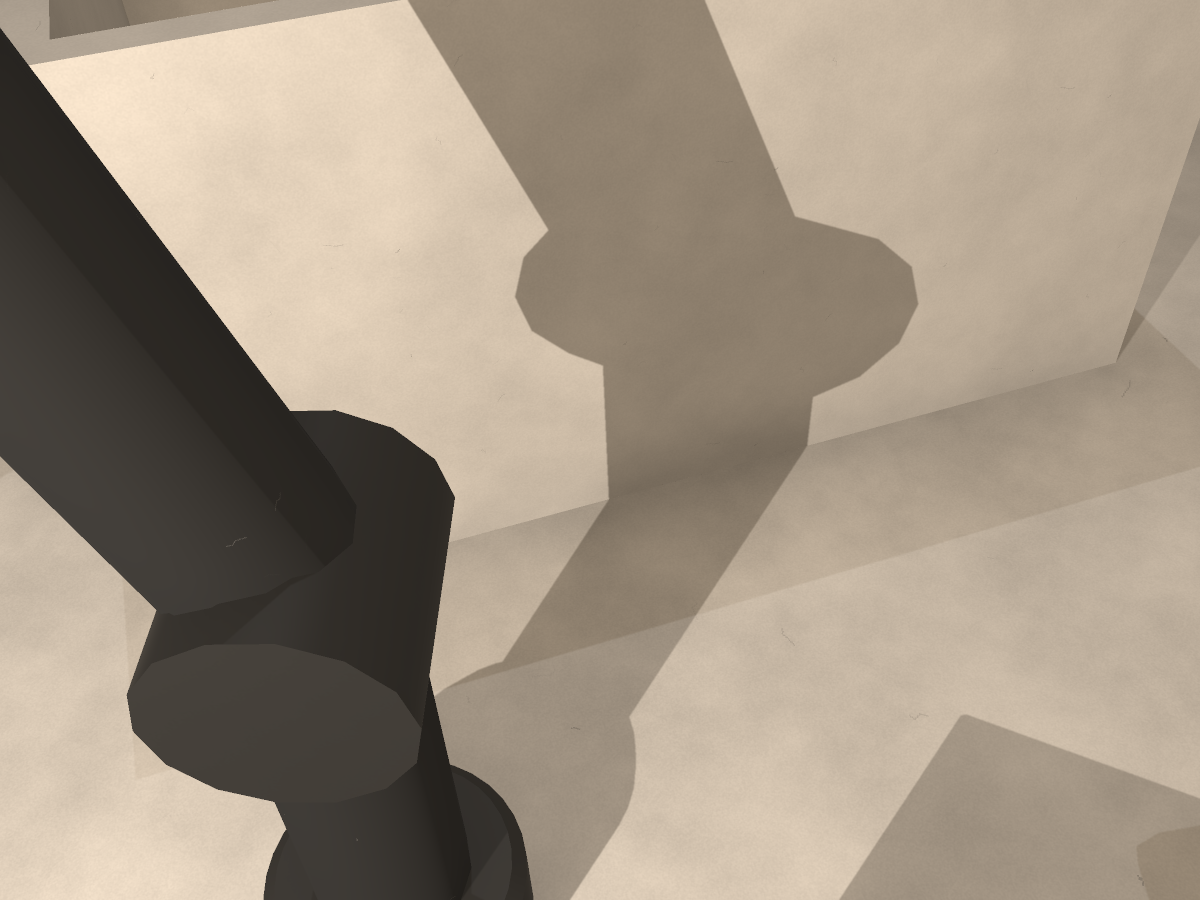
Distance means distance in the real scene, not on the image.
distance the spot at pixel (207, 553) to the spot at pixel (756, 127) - 24.9 cm.
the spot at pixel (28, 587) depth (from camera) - 47.5 cm.
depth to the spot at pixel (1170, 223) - 62.1 cm.
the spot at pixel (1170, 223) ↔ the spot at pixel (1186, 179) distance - 4.6 cm.
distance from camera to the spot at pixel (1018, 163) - 44.6 cm.
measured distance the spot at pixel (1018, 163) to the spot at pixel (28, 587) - 41.1 cm.
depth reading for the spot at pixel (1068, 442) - 51.1 cm.
